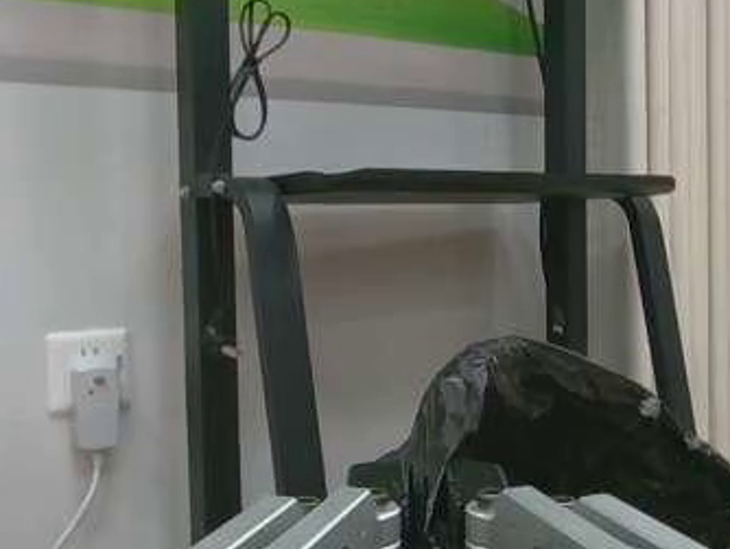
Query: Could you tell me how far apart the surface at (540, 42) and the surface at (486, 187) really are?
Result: 425 mm
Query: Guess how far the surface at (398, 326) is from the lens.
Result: 1139 mm
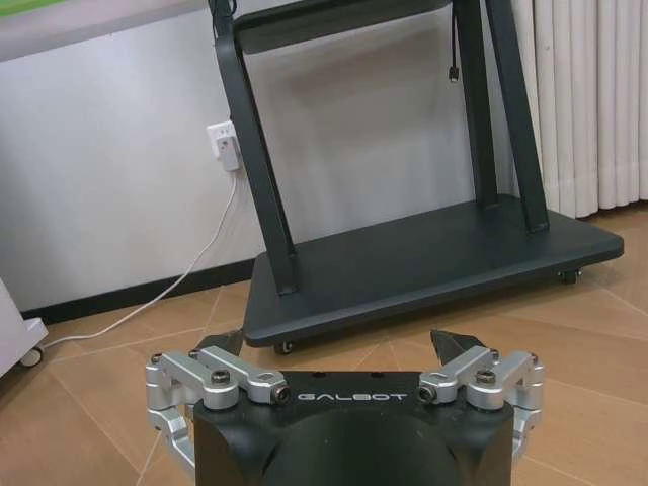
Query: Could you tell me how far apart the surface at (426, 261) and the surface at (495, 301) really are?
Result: 149 mm
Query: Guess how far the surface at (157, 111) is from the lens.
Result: 995 mm
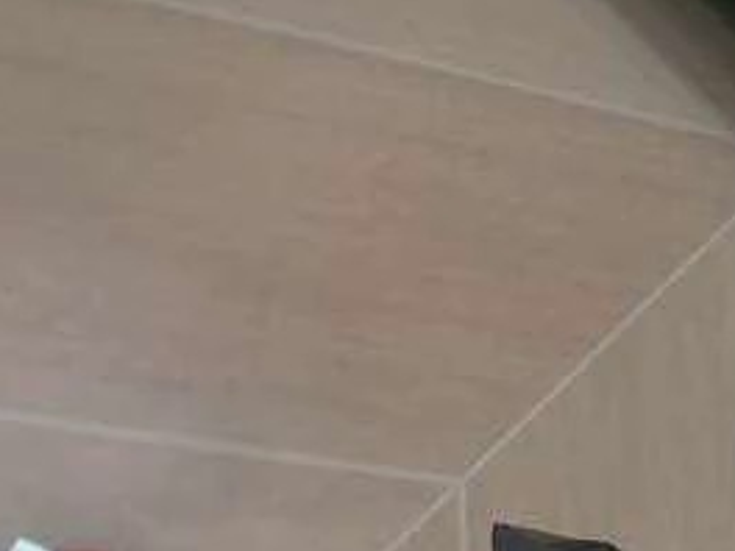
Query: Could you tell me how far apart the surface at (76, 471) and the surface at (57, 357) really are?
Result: 31 mm
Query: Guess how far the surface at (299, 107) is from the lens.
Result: 339 mm
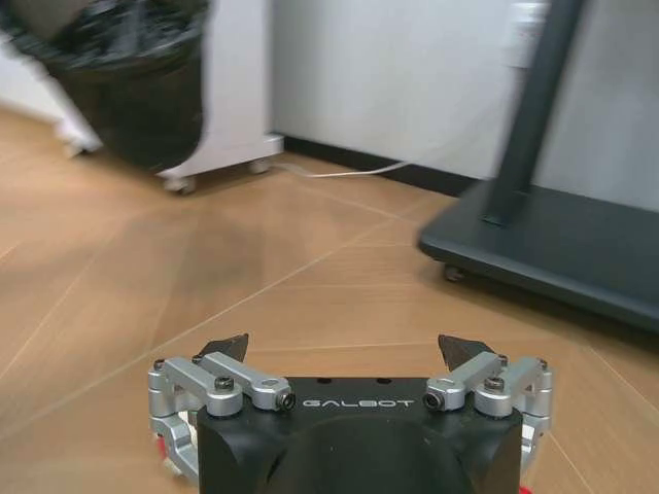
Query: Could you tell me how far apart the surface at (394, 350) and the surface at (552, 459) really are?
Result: 194 mm
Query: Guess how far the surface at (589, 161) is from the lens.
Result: 833 mm
